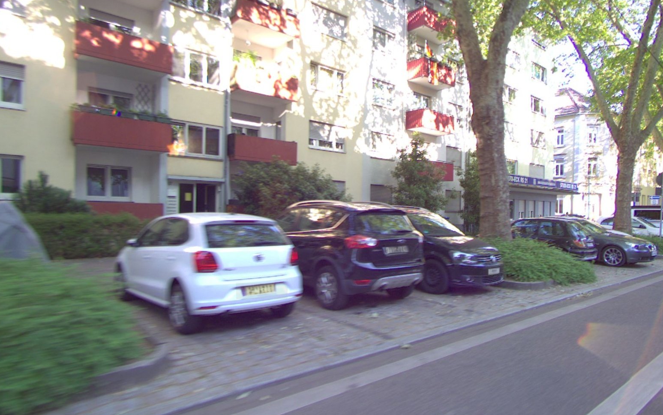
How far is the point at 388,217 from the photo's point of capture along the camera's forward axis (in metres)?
7.75

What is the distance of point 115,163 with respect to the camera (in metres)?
16.1

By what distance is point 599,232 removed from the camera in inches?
538

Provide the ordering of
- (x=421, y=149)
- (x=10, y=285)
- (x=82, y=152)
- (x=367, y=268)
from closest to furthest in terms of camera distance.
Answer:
1. (x=10, y=285)
2. (x=367, y=268)
3. (x=82, y=152)
4. (x=421, y=149)

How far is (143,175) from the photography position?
1678cm

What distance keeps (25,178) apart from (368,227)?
12.2m

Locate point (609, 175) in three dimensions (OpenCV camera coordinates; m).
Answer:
(31.03, -3.44, 47.33)

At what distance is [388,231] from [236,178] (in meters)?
10.4

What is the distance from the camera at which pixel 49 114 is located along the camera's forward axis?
1373 cm

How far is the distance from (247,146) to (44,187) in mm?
7627

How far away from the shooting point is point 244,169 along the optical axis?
16.1 meters

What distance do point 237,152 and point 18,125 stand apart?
7094 millimetres

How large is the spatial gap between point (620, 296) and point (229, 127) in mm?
15744

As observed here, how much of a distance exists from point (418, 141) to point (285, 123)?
692 cm

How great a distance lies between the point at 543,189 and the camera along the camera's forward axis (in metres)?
35.1

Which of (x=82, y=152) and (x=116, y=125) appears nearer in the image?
(x=116, y=125)

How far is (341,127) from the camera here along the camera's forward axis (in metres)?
22.0

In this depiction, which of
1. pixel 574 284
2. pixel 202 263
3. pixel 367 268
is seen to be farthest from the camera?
pixel 574 284

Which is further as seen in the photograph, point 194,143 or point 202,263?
point 194,143

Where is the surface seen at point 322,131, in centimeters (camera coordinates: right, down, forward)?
(-46, -364, 2112)

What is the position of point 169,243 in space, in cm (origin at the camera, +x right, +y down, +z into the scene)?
(-220, 46, 577)

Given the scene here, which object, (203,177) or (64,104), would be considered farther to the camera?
(203,177)

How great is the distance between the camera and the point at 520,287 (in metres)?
8.69
